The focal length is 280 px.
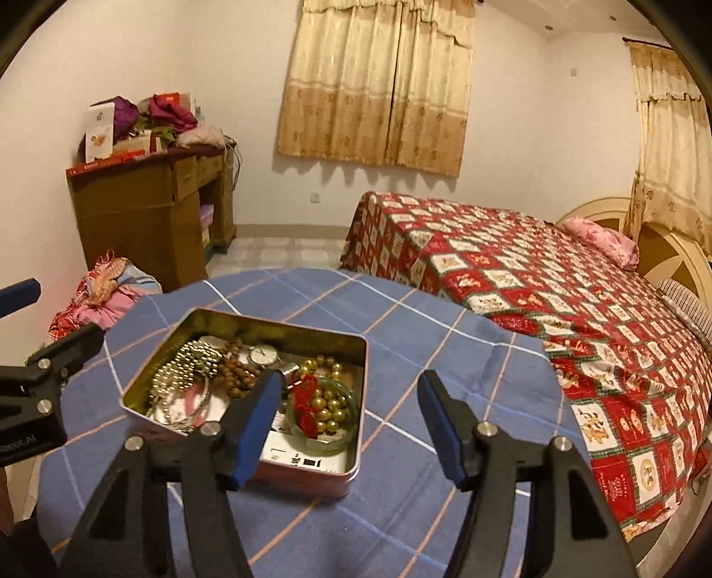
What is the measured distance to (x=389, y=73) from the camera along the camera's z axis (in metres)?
1.669

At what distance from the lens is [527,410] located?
248mm

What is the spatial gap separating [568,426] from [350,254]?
1.454m

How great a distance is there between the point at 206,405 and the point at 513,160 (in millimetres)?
2964

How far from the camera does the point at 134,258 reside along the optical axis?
0.955m

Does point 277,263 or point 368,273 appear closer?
point 368,273

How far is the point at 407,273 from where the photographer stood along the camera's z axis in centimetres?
82.7

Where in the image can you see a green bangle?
(350, 398)

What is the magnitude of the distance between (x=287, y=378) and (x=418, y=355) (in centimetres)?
16.7

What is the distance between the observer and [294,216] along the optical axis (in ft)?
7.352

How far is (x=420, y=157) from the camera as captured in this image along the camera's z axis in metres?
2.068

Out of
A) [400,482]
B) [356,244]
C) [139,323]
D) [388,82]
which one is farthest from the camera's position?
[388,82]

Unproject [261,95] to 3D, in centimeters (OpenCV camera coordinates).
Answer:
(-70.1, -149.7, 165.0)

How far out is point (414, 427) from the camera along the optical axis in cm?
23.8

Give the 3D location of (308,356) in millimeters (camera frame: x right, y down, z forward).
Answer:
(-53, 75, 299)

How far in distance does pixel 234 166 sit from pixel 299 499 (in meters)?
2.232

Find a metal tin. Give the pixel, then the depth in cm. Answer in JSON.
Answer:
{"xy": [309, 333], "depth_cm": 28.1}

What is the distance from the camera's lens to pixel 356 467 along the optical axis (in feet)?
0.507

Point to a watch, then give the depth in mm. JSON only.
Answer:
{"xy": [262, 356], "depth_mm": 277}

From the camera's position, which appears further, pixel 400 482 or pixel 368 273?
pixel 368 273
